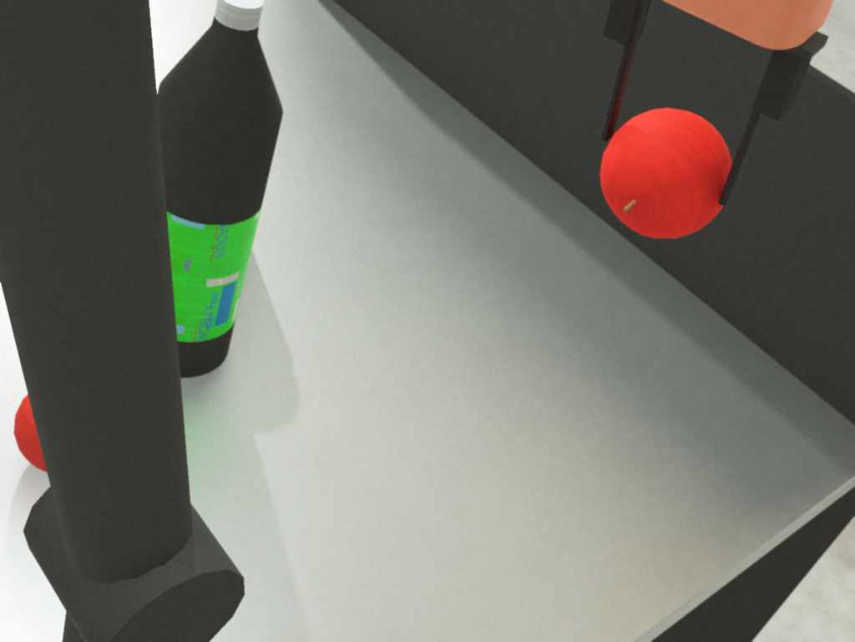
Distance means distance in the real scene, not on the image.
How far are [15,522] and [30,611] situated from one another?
0.233ft

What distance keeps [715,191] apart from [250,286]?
0.507m

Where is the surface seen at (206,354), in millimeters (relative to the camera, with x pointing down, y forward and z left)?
(26, 878, 177)

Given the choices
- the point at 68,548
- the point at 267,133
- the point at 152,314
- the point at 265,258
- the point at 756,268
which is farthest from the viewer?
the point at 756,268

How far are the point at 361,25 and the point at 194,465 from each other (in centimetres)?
82.8

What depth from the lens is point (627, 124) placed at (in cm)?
62.1

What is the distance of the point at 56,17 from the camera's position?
0.284 m

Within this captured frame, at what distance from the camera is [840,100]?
1022 millimetres

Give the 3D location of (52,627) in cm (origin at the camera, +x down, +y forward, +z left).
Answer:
(19.3, 68.9, 23.6)

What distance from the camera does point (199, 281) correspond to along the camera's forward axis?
32.32 inches

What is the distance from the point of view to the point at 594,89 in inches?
48.18

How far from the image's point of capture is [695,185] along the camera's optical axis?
0.597m

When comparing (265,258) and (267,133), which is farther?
(265,258)

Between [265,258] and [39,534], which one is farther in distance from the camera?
[265,258]

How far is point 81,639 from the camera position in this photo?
0.540 metres

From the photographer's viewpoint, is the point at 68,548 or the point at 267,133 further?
the point at 267,133

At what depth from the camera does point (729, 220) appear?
44.96 inches

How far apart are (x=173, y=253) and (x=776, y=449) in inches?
23.21

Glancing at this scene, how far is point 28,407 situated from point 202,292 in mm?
154

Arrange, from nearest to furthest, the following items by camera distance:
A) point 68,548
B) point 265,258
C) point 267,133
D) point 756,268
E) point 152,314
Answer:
point 152,314 → point 68,548 → point 267,133 → point 265,258 → point 756,268

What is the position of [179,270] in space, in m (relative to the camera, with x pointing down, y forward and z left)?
(-0.038, 0.813, 0.185)

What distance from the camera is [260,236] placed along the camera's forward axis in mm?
1055

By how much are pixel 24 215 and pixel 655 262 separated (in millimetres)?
968
